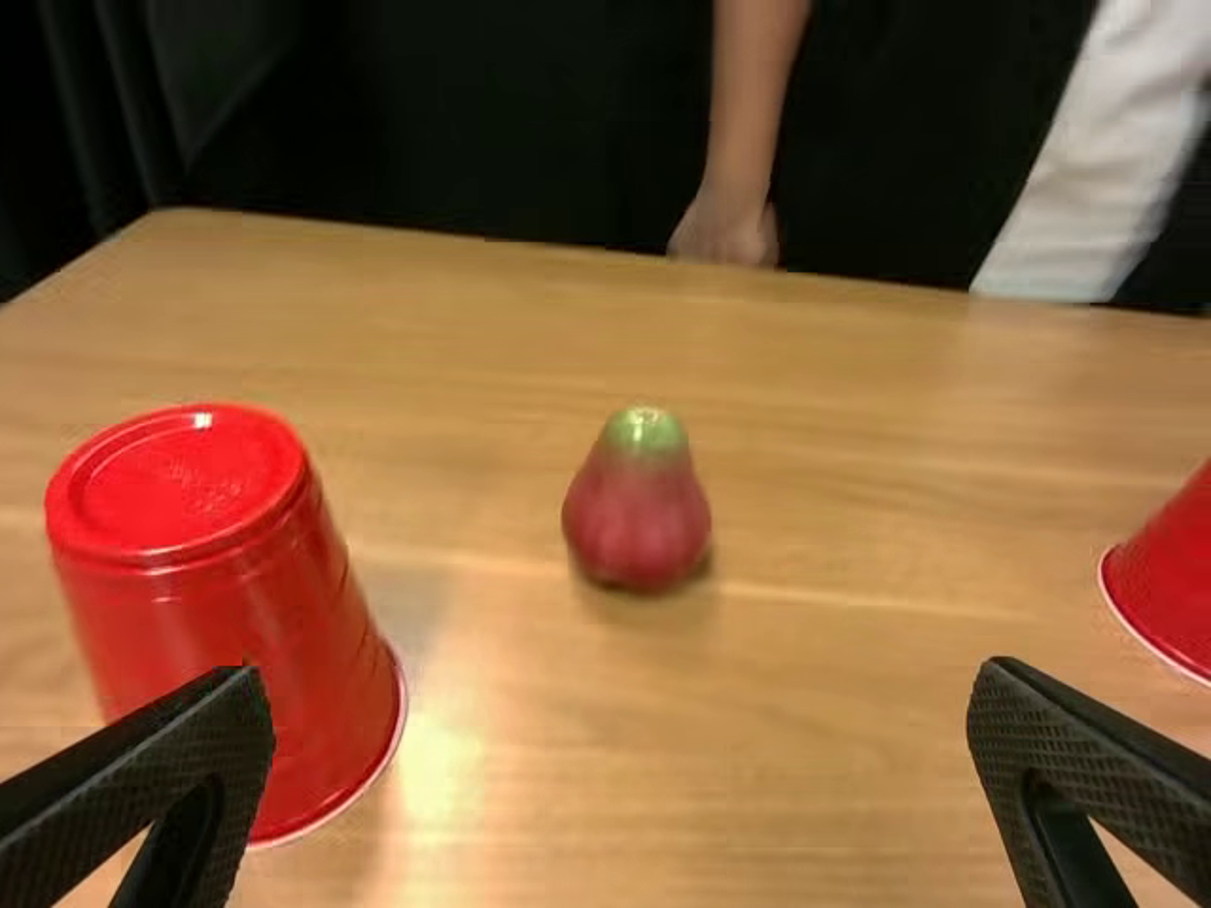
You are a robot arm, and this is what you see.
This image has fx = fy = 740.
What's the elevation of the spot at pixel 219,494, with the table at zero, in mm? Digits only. 110
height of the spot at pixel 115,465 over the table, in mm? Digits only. 111
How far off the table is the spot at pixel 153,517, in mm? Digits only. 110
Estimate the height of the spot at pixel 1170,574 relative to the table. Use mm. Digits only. 30
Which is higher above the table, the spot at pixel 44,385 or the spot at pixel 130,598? spot at pixel 130,598
